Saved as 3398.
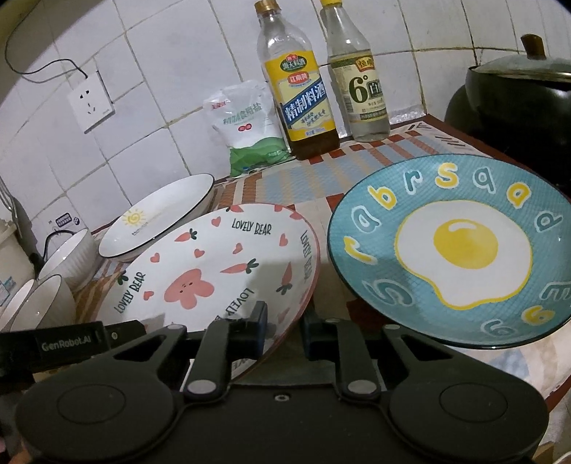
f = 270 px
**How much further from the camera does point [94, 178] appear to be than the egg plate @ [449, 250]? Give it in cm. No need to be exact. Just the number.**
29

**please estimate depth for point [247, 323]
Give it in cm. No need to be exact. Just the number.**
10

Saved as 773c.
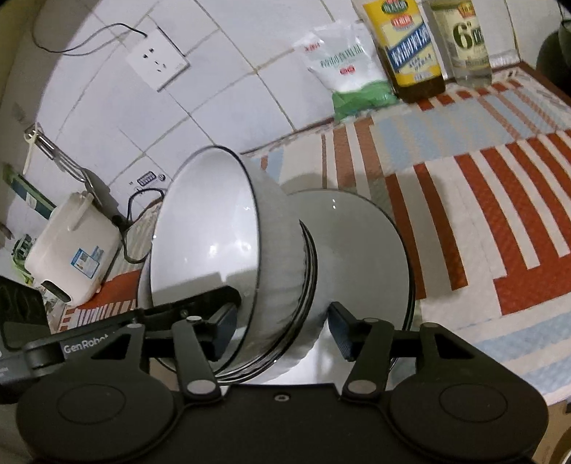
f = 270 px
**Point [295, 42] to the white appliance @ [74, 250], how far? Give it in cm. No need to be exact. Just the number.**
62

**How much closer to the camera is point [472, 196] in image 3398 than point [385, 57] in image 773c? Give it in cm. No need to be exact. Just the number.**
10

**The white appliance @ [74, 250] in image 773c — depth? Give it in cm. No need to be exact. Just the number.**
49

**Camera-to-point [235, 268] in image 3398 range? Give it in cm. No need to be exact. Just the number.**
23

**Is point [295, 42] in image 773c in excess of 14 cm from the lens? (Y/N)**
Y

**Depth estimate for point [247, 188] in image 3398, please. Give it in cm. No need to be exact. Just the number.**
38

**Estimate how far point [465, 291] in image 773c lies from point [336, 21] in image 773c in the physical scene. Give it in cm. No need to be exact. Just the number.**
38

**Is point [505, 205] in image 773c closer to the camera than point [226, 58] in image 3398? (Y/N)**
Y

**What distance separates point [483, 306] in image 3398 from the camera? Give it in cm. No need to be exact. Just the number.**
12

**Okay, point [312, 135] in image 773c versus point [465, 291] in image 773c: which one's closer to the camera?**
point [465, 291] in image 773c

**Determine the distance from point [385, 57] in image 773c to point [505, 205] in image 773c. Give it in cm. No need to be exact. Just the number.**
25

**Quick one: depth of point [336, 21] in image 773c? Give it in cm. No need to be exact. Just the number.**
30

